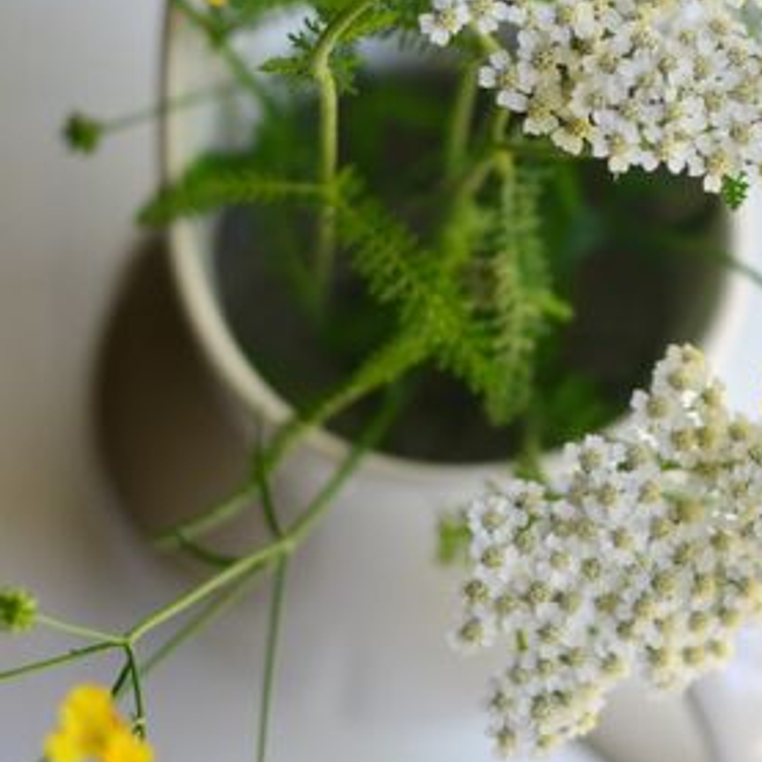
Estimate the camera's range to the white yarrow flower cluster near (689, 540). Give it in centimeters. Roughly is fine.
34 centimeters

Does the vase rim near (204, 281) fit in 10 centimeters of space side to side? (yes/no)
yes

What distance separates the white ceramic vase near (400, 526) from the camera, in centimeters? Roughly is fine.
42 centimeters

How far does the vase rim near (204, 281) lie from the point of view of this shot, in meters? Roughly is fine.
0.41 meters

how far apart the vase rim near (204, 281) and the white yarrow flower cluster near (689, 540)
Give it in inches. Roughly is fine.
4 inches

